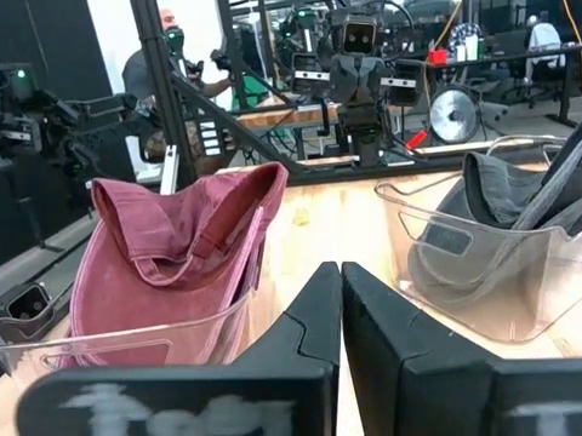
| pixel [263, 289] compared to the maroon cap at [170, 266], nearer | The maroon cap at [170, 266]. |
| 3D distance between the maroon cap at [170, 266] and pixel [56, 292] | 23.6 cm. |
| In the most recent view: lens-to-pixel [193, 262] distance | 34.1 cm. |
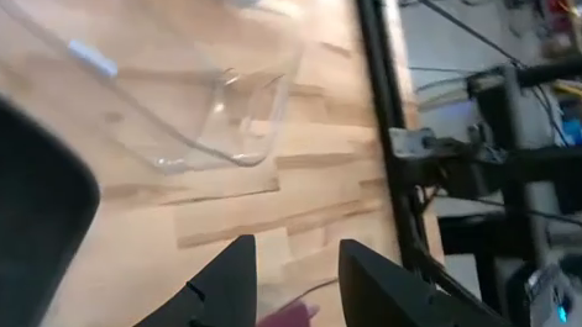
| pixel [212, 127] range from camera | 42.8 cm. |
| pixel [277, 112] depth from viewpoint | 51.7 cm. |
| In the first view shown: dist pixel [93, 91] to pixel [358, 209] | 350.2 cm. |
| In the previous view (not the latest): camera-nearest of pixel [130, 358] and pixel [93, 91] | Pixel [130, 358]. |
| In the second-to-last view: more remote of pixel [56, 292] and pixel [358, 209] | Pixel [358, 209]. |
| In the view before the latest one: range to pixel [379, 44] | 55.9 cm. |
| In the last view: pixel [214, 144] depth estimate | 42.7 cm. |
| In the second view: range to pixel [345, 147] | 62.3 cm. |
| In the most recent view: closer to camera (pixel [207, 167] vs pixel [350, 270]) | Pixel [350, 270]. |
